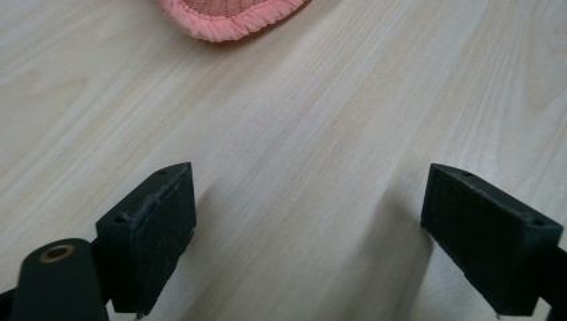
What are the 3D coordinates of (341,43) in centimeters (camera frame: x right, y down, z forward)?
(2.7, -5.5, 13.6)

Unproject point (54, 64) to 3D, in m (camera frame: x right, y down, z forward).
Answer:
(-0.103, -0.043, 0.129)

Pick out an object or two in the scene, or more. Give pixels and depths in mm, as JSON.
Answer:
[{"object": "grey palm", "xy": [232, 14], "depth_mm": 121}]

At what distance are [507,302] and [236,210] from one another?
0.264 feet

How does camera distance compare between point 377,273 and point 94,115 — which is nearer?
point 377,273

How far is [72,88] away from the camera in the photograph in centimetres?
12.5

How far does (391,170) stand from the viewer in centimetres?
11.3

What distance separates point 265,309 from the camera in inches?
3.70

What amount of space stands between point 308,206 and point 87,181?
84 mm

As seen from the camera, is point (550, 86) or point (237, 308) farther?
point (550, 86)

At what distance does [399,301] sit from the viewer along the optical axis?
0.10 metres

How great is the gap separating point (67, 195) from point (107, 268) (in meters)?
0.07

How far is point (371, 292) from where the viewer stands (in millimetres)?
96

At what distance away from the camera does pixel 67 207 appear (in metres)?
0.10

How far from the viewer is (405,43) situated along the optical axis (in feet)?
0.45

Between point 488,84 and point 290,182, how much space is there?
3.94 inches

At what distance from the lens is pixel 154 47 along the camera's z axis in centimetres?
13.4

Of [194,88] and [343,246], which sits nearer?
[343,246]
